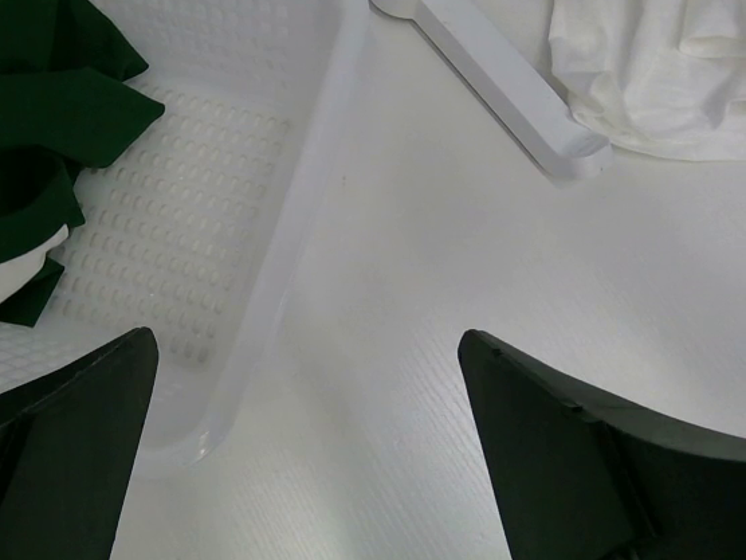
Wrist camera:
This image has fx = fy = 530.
**Question:** Suppose the image is mirrored so that its top and bottom trade places. Is the fabric at 648,23 then on the right or left side?
(A) left
(B) right
**Answer:** B

**Question:** If a crop mistakenly cut the part of the white basket at 250,36 out of the photo, which half was kept, left or right?
(A) right
(B) left
**Answer:** A

